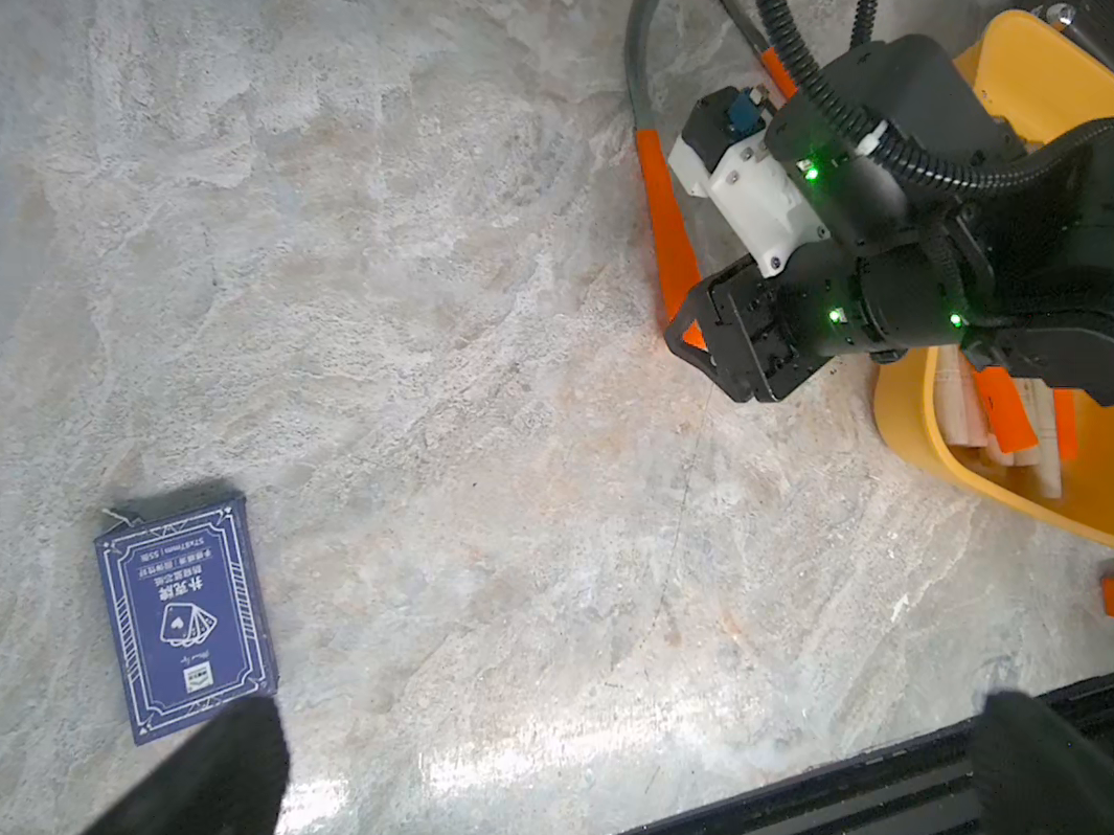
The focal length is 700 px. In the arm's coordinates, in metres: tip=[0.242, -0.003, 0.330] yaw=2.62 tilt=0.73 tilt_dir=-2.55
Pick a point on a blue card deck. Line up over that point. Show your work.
Blue card deck: pixel (183, 596)
Spot straight below the gripper: (412, 516)
Gap right in the image ≈ -0.104 m
Gap up in the image ≈ -0.029 m
Image right, in the arm's axes = (cos(yaw), sin(yaw)) = (cos(2.62), sin(2.62)) = (-0.867, 0.498)
Image up, in the arm's axes = (-sin(yaw), cos(yaw)) = (-0.498, -0.867)
Move = gap right × image right + gap up × image up = -0.104 × (-0.867, 0.498) + (-0.029) × (-0.498, -0.867) = (0.105, -0.027) m
Target = tip + move = (0.242, -0.003) + (0.105, -0.027) = (0.347, -0.030) m
Length of the move = √(0.105² + (-0.027)²) = 0.108 m
Lined up before the move (within 0.02 m)? 0.108 ≥ 0.02, so no
